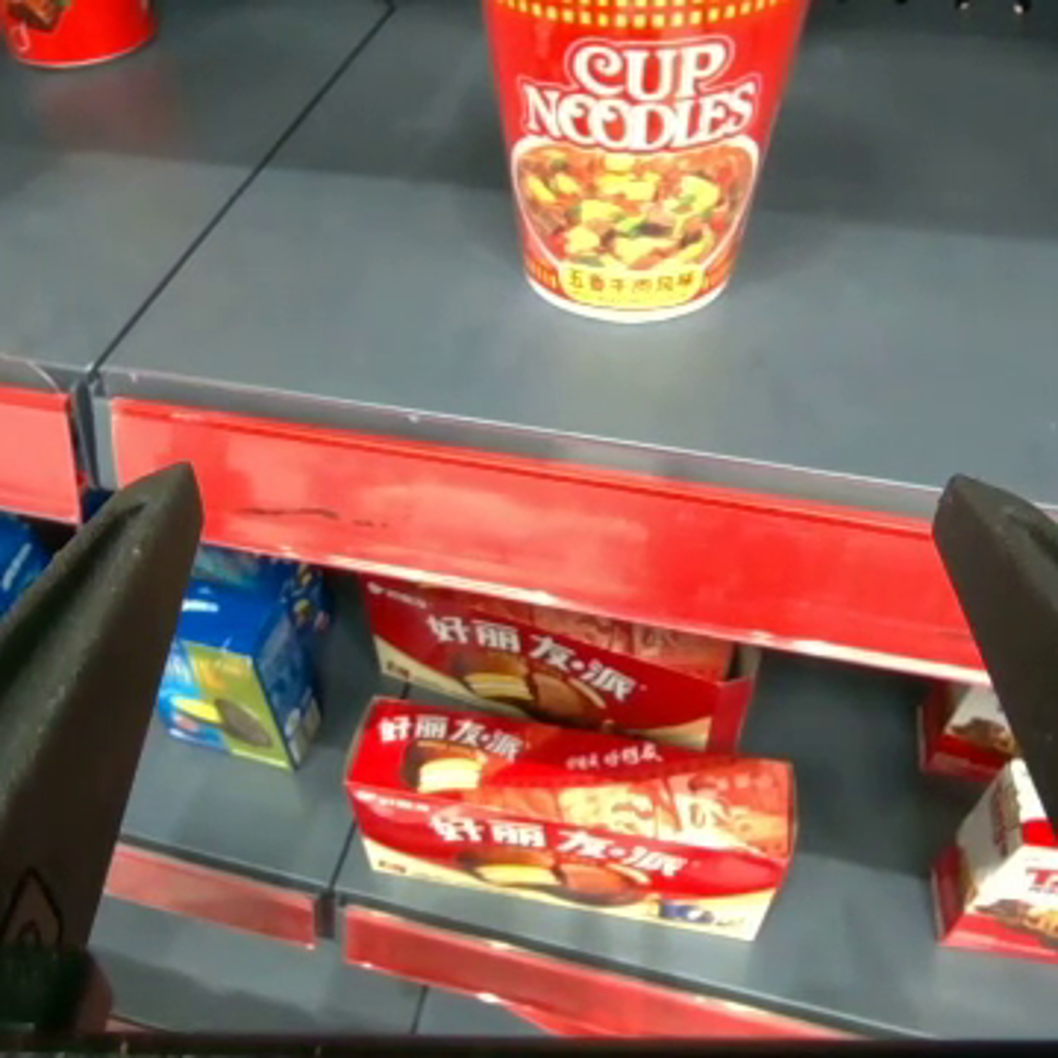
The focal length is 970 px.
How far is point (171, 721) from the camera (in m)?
0.658
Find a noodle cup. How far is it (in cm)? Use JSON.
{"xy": [639, 77], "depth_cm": 24.1}
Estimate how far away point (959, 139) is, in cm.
37.2
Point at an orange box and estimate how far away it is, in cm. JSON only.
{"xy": [574, 671], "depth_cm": 60.9}
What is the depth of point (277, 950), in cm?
73.3
